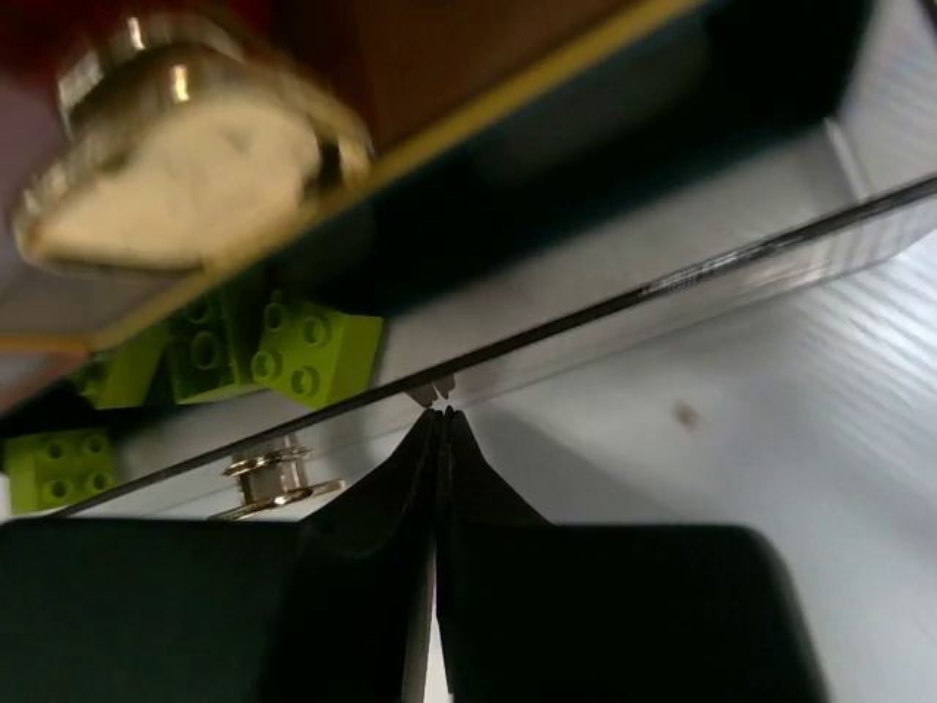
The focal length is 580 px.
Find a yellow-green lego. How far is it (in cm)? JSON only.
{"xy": [316, 352], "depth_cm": 17.2}
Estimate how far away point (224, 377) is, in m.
0.183
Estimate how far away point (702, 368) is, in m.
0.149
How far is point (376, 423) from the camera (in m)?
0.188
